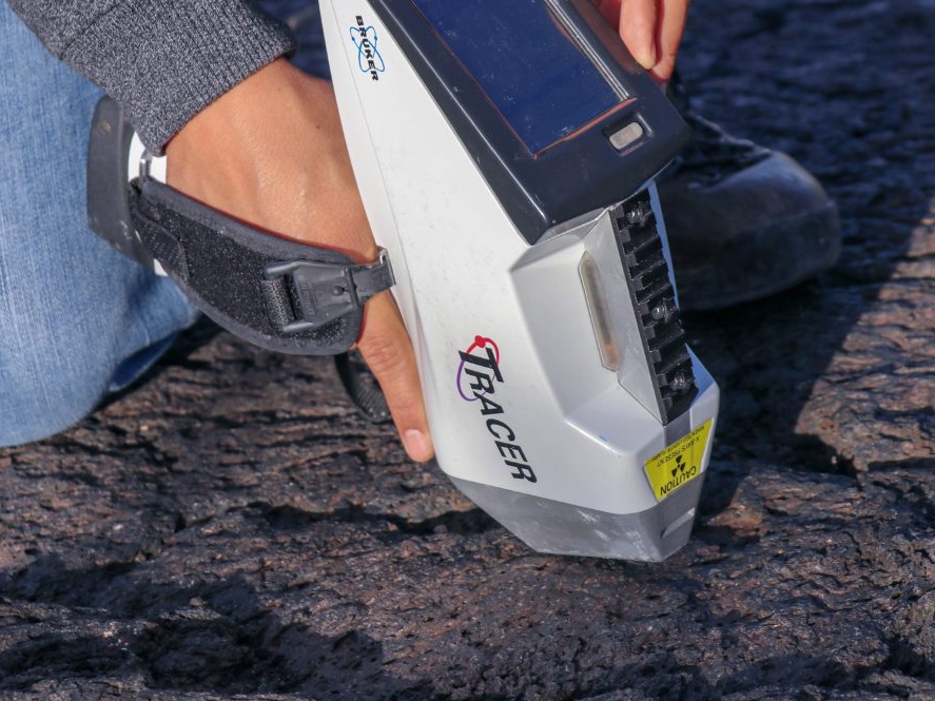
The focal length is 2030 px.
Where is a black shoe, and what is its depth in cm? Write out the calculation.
Pixel: (743, 220)
Edges: (670, 85), (802, 280)
Apparent span = sqrt((802 - 670)^2 + (280 - 85)^2) = 235 px
Real span ≈ 13.3 cm
Depth = focal length * real span / apparent span = 2030 * 13.3 / 235 = 114.9 cm
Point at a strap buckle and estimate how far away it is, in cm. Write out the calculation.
Pixel: (329, 288)
Edges: (288, 297), (392, 276)
Apparent span = sqrt((392 - 288)^2 + (297 - 276)^2) = 106 px
Real span ≈ 4.8 cm
Depth = focal length * real span / apparent span = 2030 * 4.8 / 106 = 91.9 cm
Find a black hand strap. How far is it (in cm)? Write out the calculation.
Pixel: (256, 275)
Edges: (129, 208), (361, 326)
Apparent span = sqrt((361 - 129)^2 + (326 - 208)^2) = 260 px
Real span ≈ 12.0 cm
Depth = focal length * real span / apparent span = 2030 * 12.0 / 260 = 93.7 cm
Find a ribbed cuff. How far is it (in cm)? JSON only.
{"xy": [177, 42], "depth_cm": 91.0}
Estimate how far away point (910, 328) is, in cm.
111.0
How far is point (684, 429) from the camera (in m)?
0.887
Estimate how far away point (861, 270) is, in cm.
117.9
